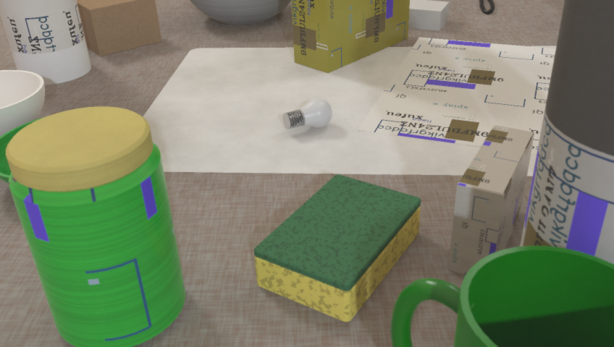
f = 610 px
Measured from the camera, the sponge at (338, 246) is 40.5 centimeters away.
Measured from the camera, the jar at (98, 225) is 32.4 centimeters away.
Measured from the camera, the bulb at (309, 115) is 60.6 centimeters away.
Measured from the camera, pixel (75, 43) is 75.4 centimeters away.
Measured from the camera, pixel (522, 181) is 44.9 centimeters away.
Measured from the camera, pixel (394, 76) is 73.6 centimeters away.
